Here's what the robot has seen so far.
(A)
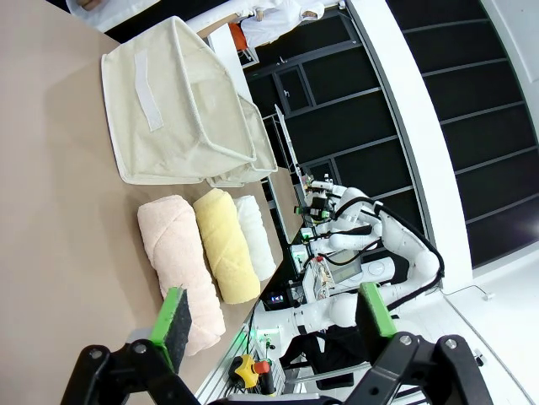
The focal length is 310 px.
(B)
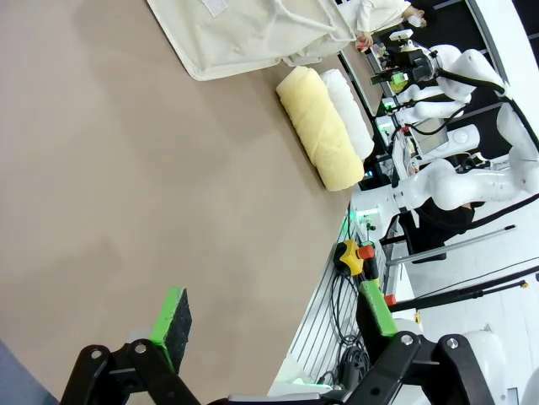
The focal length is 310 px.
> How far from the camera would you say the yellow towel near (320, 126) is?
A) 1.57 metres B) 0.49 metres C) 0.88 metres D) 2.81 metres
B
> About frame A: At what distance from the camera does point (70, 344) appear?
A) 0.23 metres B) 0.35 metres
A
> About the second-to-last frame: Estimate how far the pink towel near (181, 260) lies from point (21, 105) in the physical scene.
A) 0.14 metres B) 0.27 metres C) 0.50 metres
B
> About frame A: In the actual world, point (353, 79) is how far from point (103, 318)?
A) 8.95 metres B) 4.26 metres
B
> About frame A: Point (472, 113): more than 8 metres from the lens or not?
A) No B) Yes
A
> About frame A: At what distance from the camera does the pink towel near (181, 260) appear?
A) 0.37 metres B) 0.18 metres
A
